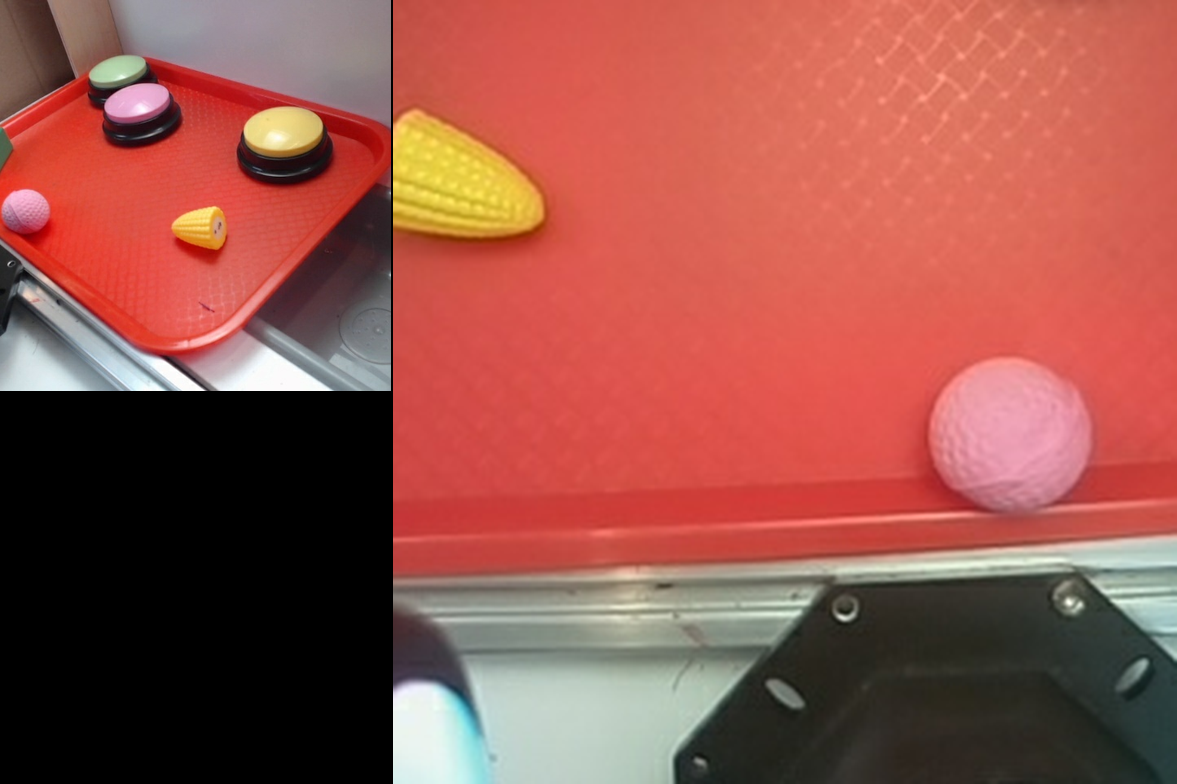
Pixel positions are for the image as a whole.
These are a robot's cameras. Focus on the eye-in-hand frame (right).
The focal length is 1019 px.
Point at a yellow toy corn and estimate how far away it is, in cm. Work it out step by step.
Pixel: (450, 180)
Edge pixels: (449, 237), (473, 138)
Size in pixels = sqrt((473 - 449)^2 + (237 - 138)^2) = 102 px
True size ≈ 2.7 cm
Distance = focal length * true size / size in pixels = 1019 * 2.7 / 102 = 27.0 cm
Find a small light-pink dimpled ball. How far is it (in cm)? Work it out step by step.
Pixel: (1009, 429)
Edge pixels: (929, 436), (1092, 436)
Size in pixels = 1092 - 929 = 163 px
True size ≈ 4.1 cm
Distance = focal length * true size / size in pixels = 1019 * 4.1 / 163 = 25.6 cm
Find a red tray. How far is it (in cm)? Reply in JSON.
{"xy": [772, 109], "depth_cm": 28.8}
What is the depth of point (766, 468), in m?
0.283
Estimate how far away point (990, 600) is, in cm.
26.6
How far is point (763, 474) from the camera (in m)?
0.283
